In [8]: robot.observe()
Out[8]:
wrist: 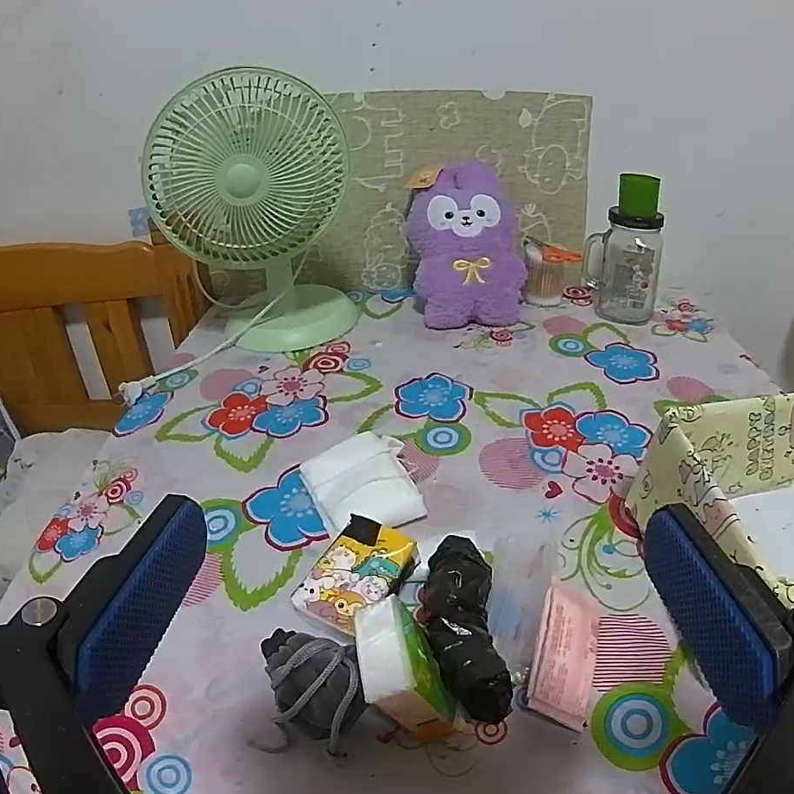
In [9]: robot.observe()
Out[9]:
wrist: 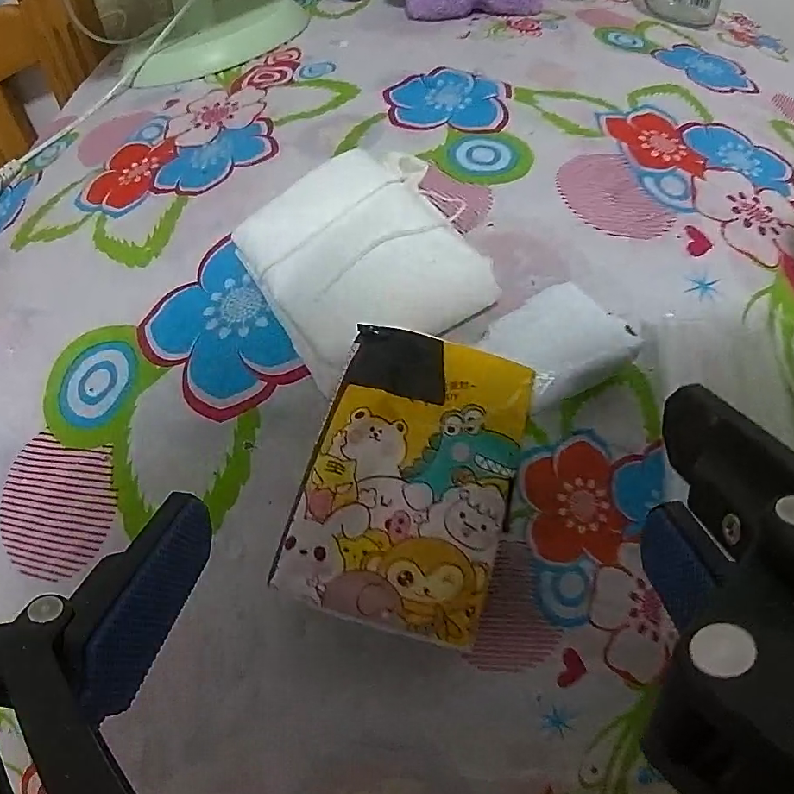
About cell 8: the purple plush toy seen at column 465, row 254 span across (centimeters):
14.3
